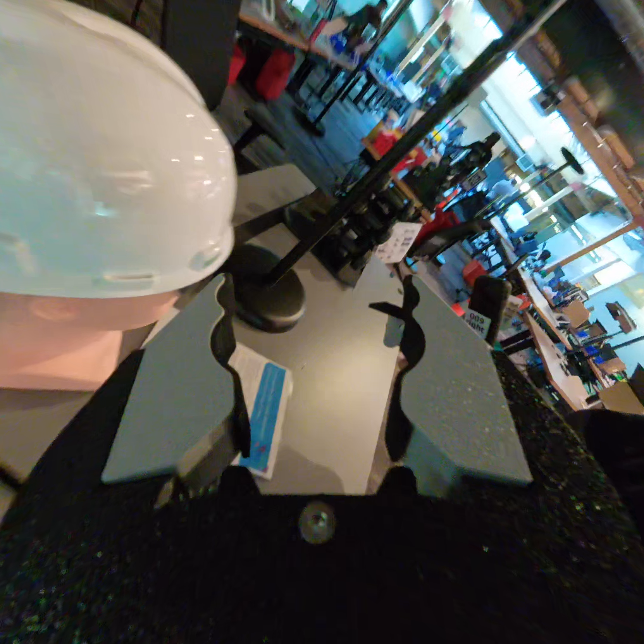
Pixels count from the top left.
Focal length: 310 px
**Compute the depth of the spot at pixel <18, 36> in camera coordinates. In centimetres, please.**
The depth is 16 centimetres.

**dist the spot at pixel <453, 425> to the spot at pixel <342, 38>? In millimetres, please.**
Estimated: 5338 millimetres.

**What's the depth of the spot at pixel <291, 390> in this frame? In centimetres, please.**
66 centimetres from the camera.

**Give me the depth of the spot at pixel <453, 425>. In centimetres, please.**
That's 7 centimetres.

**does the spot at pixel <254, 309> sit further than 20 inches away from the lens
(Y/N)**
Y.

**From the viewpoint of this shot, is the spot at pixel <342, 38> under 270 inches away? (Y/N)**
Y.

